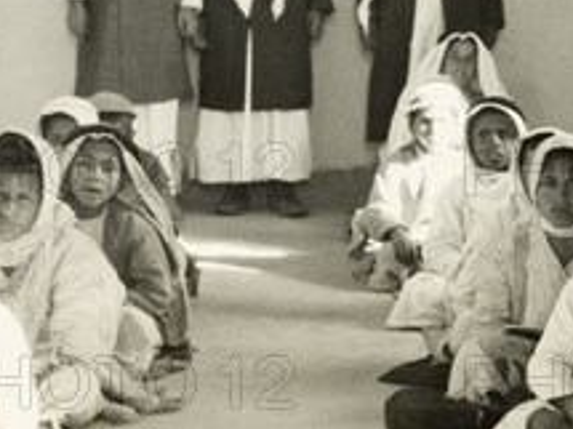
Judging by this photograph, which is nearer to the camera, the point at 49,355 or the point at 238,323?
the point at 49,355

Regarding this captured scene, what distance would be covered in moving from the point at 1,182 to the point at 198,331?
1060mm

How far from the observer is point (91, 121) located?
547 cm

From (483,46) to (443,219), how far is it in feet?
3.71

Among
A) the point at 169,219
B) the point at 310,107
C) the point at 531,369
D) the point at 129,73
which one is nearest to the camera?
the point at 531,369

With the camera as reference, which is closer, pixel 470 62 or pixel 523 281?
pixel 523 281

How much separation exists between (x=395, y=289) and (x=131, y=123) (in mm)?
1115

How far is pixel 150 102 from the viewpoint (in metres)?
6.40

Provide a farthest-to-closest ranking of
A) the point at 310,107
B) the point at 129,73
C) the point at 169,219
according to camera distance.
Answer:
the point at 310,107, the point at 129,73, the point at 169,219

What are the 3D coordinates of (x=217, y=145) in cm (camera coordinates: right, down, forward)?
(-29, -29, 699)

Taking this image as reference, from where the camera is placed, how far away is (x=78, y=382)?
4377 mm

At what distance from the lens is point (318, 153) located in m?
7.35

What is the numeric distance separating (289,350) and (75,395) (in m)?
0.97

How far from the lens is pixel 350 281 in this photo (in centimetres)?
615

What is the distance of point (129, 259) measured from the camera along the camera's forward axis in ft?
16.4

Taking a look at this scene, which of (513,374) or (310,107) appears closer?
(513,374)

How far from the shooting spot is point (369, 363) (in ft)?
16.8

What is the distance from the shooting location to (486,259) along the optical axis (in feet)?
16.2

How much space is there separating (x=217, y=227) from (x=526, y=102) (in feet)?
4.57

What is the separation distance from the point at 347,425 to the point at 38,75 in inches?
77.0

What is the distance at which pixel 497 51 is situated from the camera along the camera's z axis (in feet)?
22.9

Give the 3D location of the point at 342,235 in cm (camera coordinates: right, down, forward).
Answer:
(22, 8, 671)

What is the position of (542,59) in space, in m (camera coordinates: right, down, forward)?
(1.03, -0.62, 6.88)
